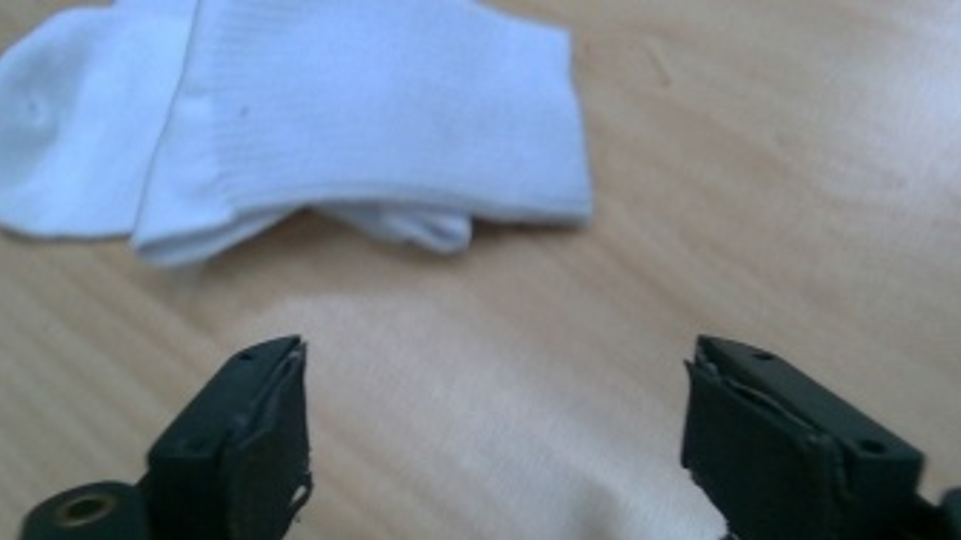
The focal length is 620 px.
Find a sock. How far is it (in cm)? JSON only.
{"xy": [361, 107], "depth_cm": 17.6}
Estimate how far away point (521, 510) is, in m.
0.149
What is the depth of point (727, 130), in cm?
19.0
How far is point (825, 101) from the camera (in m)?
0.192
